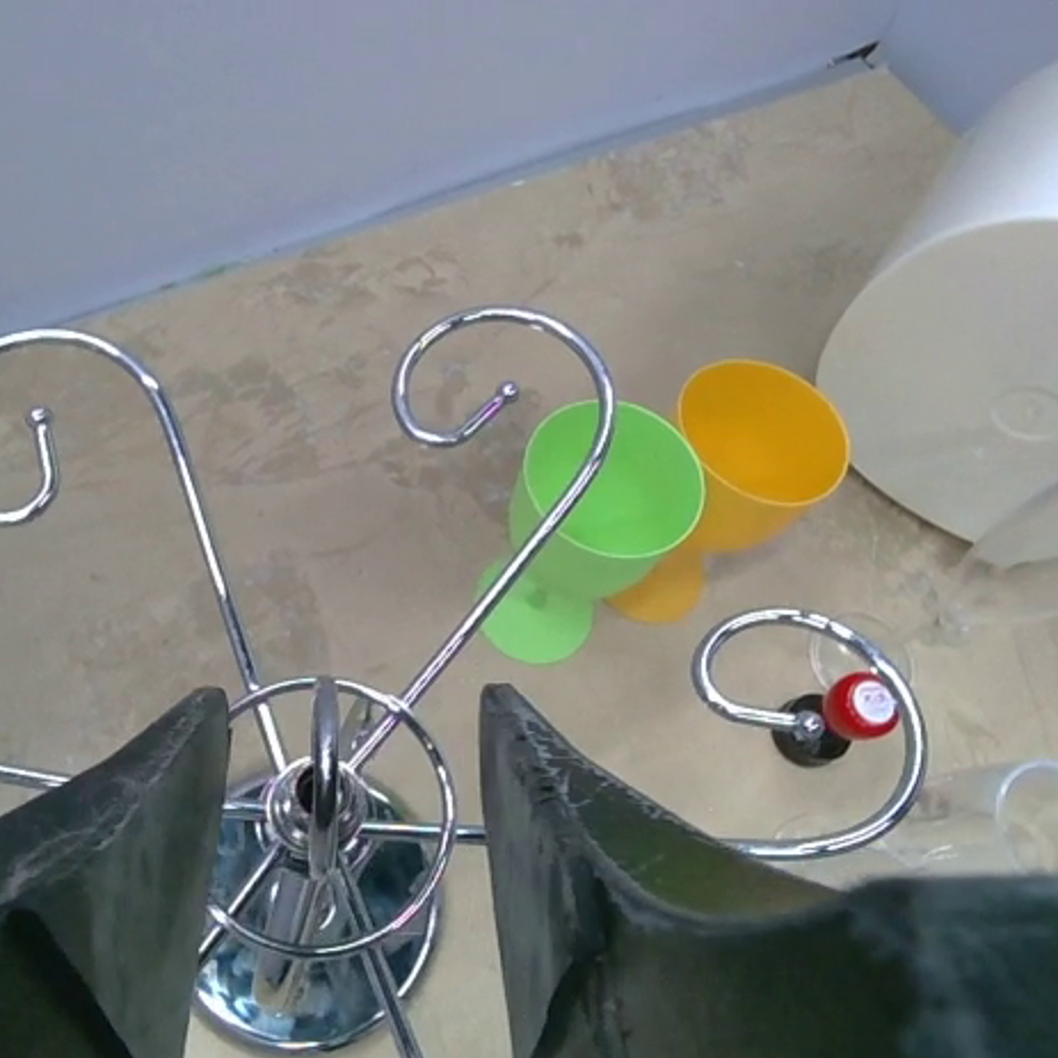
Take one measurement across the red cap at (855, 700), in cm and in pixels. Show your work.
Physical size ≈ 3.4 cm
Edges: (844, 677), (873, 736)
Apparent size = √((873 − 844)² + (736 − 677)²) = 66 px
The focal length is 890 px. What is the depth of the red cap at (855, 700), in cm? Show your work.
Distance = focal length × physical size ÷ apparent size = 890 × 3.4 ÷ 66 = 45.8 cm
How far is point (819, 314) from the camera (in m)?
0.685
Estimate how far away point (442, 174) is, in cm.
70.0
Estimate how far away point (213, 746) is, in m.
0.129
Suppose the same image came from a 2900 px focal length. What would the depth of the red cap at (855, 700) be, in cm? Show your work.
Distance = focal length × physical size ÷ apparent size = 2900 × 3.4 ÷ 66 = 149.4 cm
